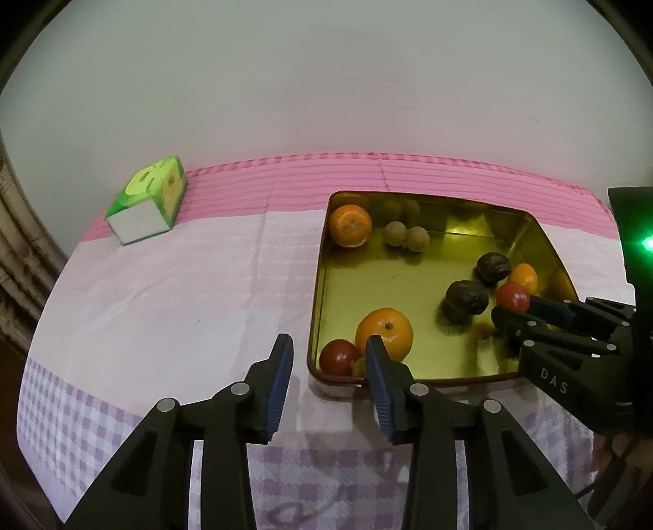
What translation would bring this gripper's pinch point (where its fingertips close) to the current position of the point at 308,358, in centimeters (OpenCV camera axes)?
(-1.0, 1.2, 0.6)

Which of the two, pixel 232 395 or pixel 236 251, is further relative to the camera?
pixel 236 251

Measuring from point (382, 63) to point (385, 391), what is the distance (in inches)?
16.01

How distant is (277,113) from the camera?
33.6 cm

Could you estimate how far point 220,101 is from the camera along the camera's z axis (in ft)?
1.017

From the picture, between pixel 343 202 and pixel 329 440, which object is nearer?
pixel 329 440

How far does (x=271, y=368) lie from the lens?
9.2 cm

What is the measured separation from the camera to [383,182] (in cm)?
32.9

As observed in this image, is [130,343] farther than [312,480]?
Yes

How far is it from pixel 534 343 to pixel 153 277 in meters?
0.351

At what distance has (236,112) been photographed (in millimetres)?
328

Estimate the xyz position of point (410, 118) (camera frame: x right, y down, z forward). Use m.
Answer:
(0.136, -0.255, 0.334)

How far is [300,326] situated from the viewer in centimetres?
20.3

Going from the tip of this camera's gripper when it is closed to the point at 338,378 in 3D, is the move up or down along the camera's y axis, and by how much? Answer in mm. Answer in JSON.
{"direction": "down", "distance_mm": 22}

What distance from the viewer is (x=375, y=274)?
232mm

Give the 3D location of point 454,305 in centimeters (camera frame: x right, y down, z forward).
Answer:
(10.3, 2.5, 18.5)

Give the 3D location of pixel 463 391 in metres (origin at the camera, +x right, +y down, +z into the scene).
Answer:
(0.096, 0.082, 0.145)

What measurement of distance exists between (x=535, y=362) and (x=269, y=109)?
1.440 ft

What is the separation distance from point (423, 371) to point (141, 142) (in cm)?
57.5

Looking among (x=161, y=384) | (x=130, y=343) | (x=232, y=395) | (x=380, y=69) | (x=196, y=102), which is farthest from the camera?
(x=196, y=102)

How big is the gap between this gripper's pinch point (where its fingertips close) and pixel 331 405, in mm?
65

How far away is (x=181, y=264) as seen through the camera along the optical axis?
0.253 metres

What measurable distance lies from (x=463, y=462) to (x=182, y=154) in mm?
575

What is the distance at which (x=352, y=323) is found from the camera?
20.1 centimetres

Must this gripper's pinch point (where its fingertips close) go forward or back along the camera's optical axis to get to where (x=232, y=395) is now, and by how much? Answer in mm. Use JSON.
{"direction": "back", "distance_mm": 58}

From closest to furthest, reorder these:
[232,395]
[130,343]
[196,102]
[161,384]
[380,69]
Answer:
[232,395] < [161,384] < [130,343] < [380,69] < [196,102]

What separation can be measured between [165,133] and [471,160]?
0.569m
